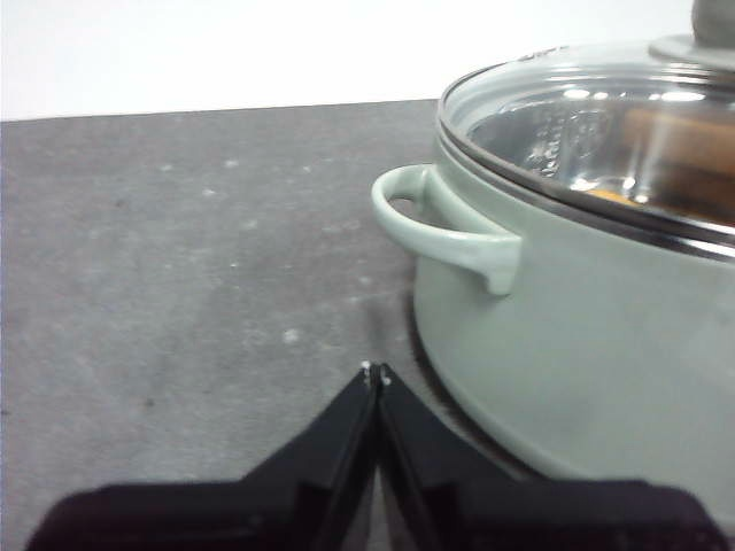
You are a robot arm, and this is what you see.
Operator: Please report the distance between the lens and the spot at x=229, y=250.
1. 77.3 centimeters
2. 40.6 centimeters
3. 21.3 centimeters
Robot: 2.
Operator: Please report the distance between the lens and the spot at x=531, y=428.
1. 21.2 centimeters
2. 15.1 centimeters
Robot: 1.
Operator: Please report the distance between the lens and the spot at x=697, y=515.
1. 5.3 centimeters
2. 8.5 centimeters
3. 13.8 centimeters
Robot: 1.
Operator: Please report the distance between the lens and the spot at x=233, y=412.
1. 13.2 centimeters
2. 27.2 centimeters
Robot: 2.
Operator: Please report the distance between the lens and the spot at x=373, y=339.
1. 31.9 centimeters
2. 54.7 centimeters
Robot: 1.
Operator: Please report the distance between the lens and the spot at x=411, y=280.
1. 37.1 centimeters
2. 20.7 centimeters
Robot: 1.
